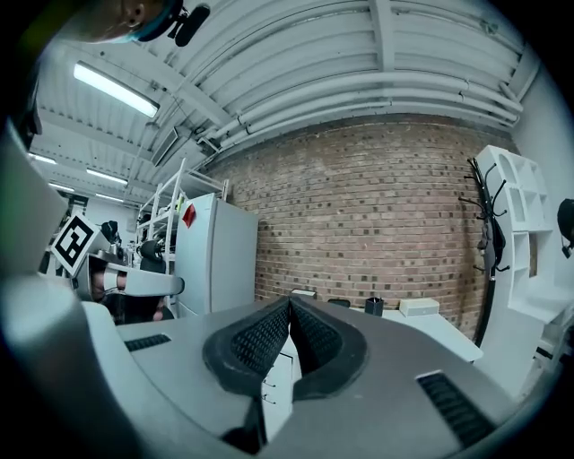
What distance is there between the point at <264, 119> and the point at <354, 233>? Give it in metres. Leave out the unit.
1.500
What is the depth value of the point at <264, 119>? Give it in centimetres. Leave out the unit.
124.0
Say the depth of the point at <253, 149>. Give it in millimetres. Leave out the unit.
1629
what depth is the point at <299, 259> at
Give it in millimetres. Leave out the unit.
1155
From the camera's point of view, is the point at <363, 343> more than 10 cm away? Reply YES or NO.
NO.
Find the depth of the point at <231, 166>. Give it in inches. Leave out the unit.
69.1
